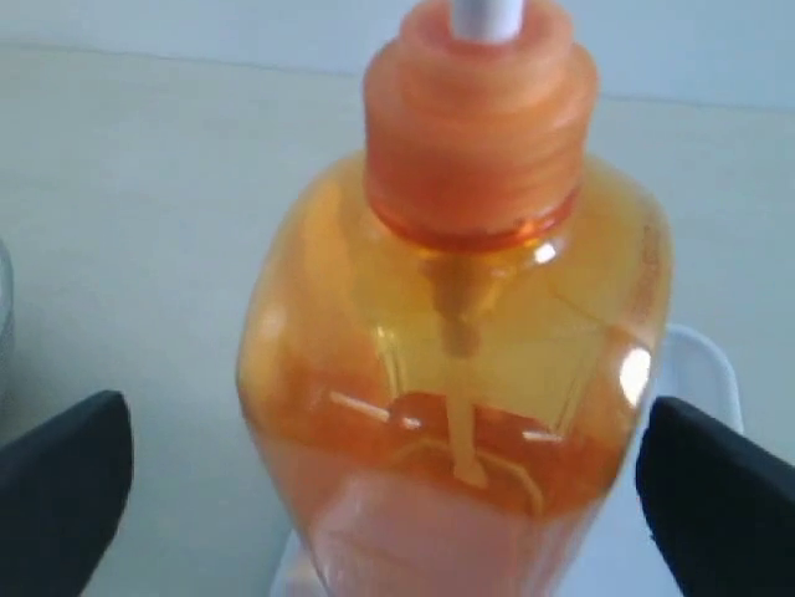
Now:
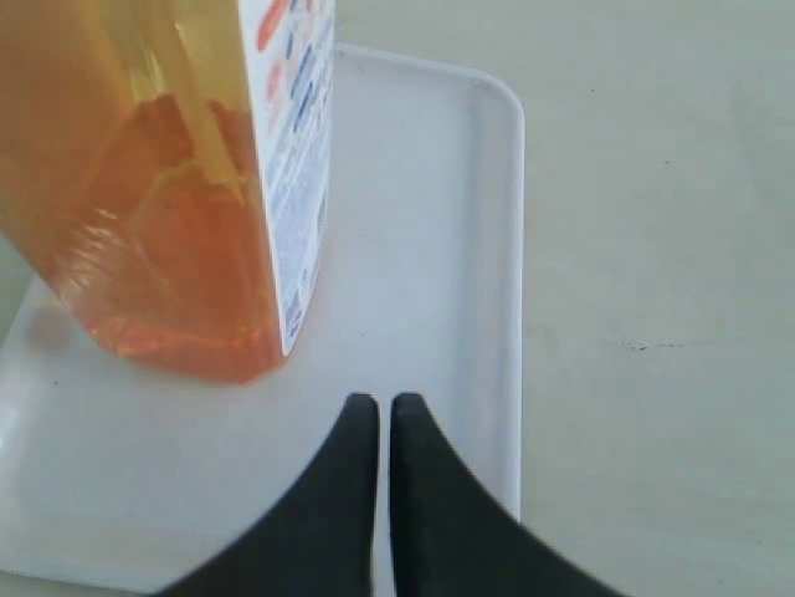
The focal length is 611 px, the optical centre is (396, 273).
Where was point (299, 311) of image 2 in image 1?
out of view
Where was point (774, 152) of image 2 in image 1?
out of view
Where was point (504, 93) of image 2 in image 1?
[709, 347]
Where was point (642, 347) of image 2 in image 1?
out of view
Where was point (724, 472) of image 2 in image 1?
out of view
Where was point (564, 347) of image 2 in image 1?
out of view
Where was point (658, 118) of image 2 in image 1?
out of view
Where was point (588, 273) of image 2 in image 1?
out of view
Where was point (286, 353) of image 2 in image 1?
out of view
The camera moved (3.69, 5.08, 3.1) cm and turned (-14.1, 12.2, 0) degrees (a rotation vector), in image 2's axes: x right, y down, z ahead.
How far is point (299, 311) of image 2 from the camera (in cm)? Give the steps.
In image 1: out of view, so can't triangulate
Depth ≈ 23.9 cm
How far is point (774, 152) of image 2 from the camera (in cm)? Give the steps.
In image 1: out of view, so can't triangulate
Depth ≈ 33.9 cm
